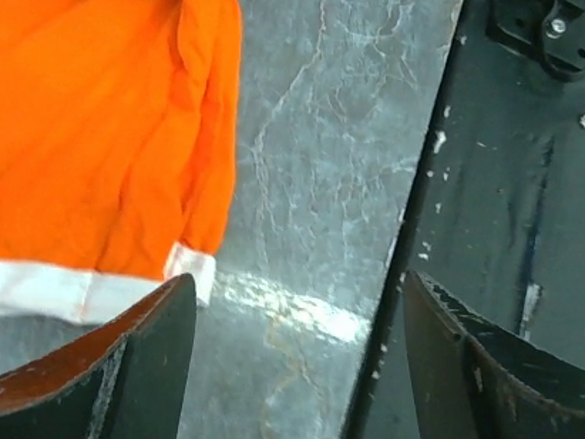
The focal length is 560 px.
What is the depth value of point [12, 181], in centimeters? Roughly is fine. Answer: around 20 centimeters
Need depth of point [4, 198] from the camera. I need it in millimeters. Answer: around 198 millimeters
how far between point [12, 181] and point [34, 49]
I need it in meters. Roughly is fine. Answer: around 0.06 meters
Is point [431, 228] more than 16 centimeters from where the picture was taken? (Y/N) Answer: Y
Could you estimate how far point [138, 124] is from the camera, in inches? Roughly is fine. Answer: around 9 inches
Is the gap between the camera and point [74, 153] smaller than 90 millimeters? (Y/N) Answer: N
